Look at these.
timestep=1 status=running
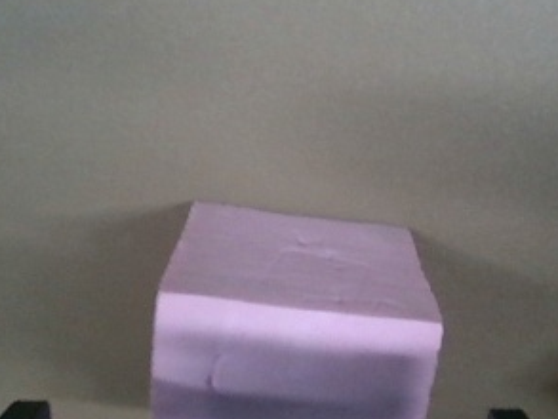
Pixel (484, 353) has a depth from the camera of 0.227 metres.
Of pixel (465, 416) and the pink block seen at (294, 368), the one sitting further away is pixel (465, 416).
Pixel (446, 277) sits 0.218 metres from the camera.
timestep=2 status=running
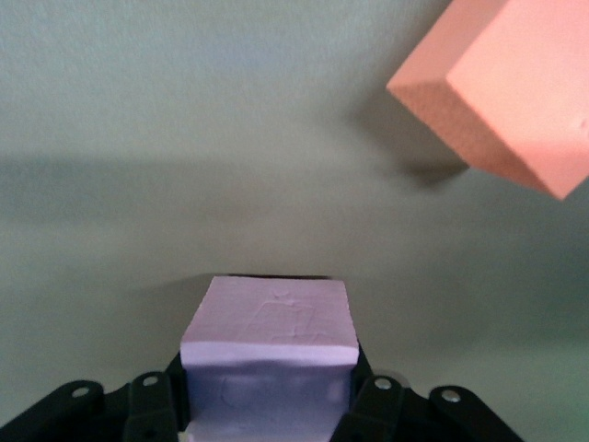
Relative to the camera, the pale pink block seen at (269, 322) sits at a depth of 0.132 metres.
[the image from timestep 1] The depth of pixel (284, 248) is 0.187 metres.
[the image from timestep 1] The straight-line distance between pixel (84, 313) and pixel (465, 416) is 0.122 metres.
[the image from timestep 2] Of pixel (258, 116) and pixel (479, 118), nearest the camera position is pixel (479, 118).
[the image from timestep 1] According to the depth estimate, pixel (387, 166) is 0.207 metres from the camera.
